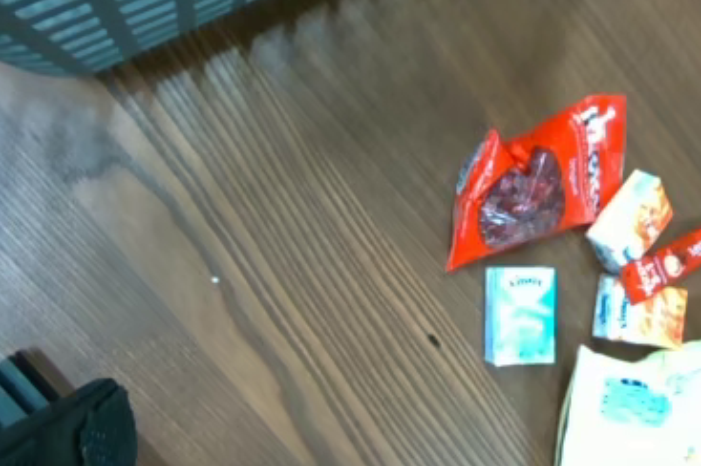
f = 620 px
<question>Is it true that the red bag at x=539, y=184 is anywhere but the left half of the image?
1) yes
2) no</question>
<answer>1</answer>
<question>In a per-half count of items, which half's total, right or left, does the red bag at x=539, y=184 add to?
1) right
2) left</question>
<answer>1</answer>
